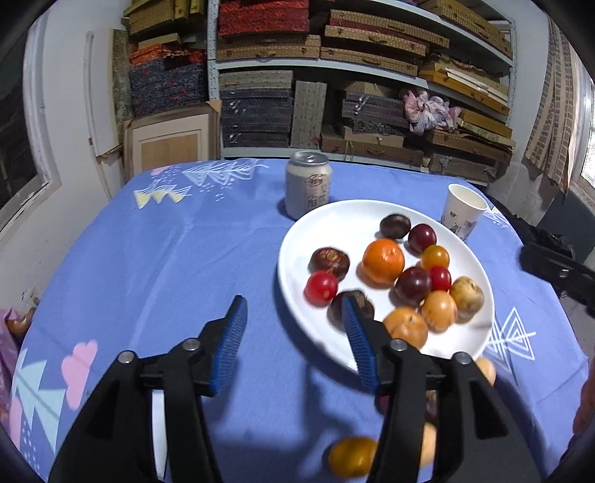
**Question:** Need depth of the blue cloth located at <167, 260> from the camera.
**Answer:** About 258 millimeters

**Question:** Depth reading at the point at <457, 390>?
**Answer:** About 48 millimeters

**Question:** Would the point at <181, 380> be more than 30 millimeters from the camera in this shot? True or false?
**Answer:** True

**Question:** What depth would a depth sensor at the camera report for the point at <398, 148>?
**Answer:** About 1123 millimeters

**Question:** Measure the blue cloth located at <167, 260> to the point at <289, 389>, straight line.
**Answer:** About 209 millimeters

